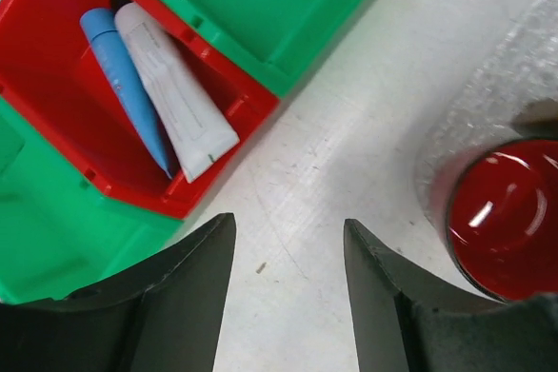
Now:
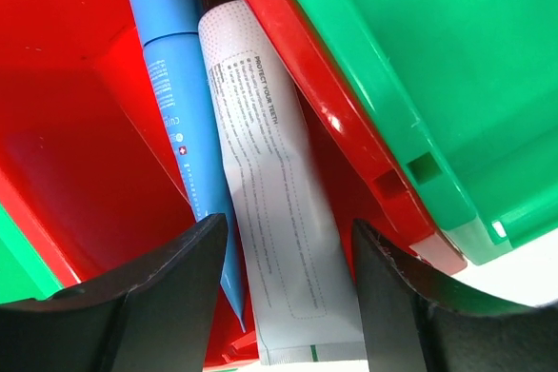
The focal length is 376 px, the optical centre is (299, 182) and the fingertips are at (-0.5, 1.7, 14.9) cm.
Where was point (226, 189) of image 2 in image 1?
[145, 96]
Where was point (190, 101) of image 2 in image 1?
[119, 60]
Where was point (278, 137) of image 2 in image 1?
[162, 54]
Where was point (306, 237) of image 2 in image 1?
[187, 95]
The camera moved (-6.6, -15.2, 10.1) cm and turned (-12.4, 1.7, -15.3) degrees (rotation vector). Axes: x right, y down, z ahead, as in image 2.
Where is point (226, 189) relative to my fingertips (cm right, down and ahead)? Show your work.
In image 1: (145, 96)
Lens distortion: small
Corrected for the turn = (145, 96) rotated by (12.4, -1.7, 15.3) degrees = (160, -41)
Parallax in y = -41 − 189 = -230 px
Pixels from centre = -41 − 182 = -223 px
Depth = (focal length × move down − pixels from centre × move ahead) ÷ parallax = (376 × (-15.2) − (-223) × 10.1) ÷ (-230) = (-5715.2 − (-2252.3)) ÷ (-230) = -3462.9 ÷ (-230) = 15.1 cm
Right of the camera = (x − centre x) × depth ÷ focal length = (226 − 299) × 15.1 ÷ 376 = -2.9 cm
Down from the camera = (y − centre y) × depth ÷ focal length = (189 − 182) × 15.1 ÷ 376 = 0.3 cm
From the fingertips = (right, down, depth) − fingertips = (-2.9, 0.3, 15.1) − (-0.5, 1.7, 14.9) = (-2.4, -1.4, 0.2) cm
Would closing now pinch that exact spot? maybe
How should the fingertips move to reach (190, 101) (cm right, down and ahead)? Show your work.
In image 1: (119, 60)
Lens distortion: small
Corrected for the turn = (119, 60) rotated by (12.4, -1.7, 15.3) degrees = (139, -93)
Parallax in y = -93 − 101 = -194 px
Pixels from centre = -93 − 182 = -275 px
Depth = (focal length × move down − pixels from centre × move ahead) ÷ parallax = (376 × (-15.2) − (-275) × 10.1) ÷ (-194) = (-5715.2 − (-2777.5)) ÷ (-194) = -2937.7 ÷ (-194) = 15.1 cm
Right of the camera = (x − centre x) × depth ÷ focal length = (190 − 299) × 15.1 ÷ 376 = -4.4 cm
Down from the camera = (y − centre y) × depth ÷ focal length = (101 − 182) × 15.1 ÷ 376 = -3.3 cm
From the fingertips = (right, down, depth) − fingertips = (-4.4, -3.3, 15.1) − (-0.5, 1.7, 14.9) = (-3.9, -5.0, 0.2) cm
Would closing now pinch that exact spot? no
